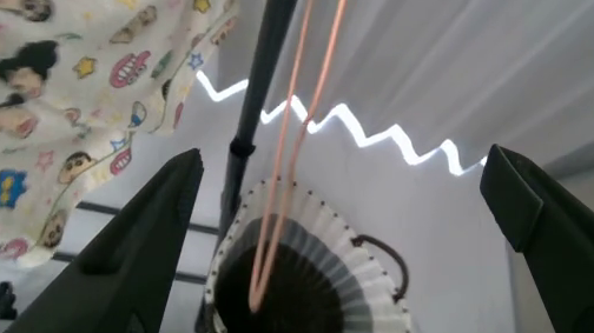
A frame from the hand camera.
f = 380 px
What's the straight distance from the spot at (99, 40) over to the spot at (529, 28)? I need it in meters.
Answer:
distance from the spot at (99, 40) to the spot at (529, 28) is roughly 0.902m
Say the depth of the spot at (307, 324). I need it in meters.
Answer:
The camera depth at the spot at (307, 324) is 1.014m.
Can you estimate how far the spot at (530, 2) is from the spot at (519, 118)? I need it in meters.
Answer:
The spot at (519, 118) and the spot at (530, 2) sit about 0.429m from each other.
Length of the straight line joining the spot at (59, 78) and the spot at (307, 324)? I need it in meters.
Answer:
Going straight from the spot at (59, 78) to the spot at (307, 324) covers 0.871m.
